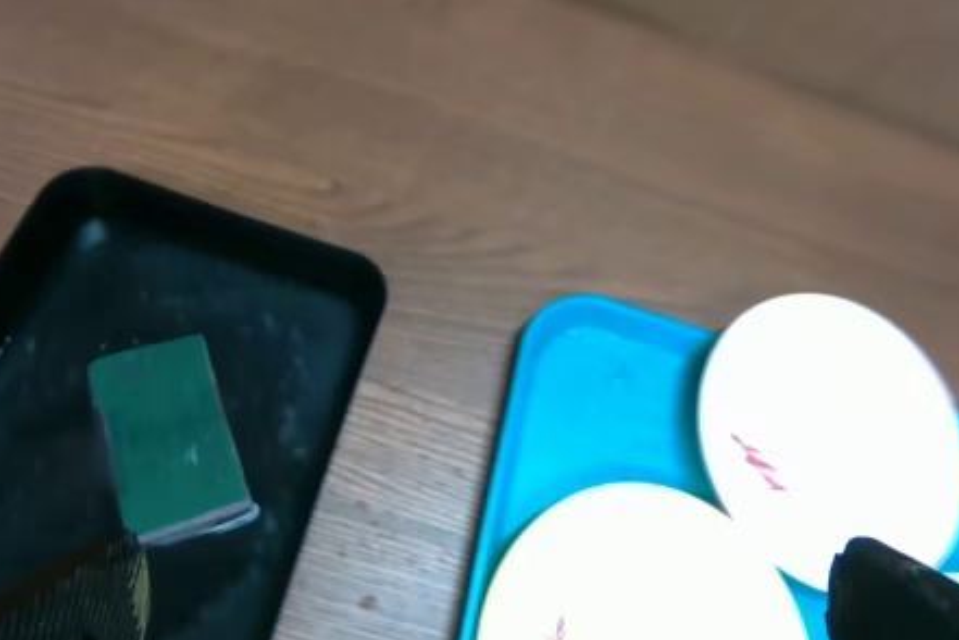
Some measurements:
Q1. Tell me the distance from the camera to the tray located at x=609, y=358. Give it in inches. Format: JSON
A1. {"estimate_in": 17.6}

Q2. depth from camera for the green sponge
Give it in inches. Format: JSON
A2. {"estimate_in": 13.1}

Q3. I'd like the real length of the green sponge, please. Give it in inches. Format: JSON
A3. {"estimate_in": 3.7}

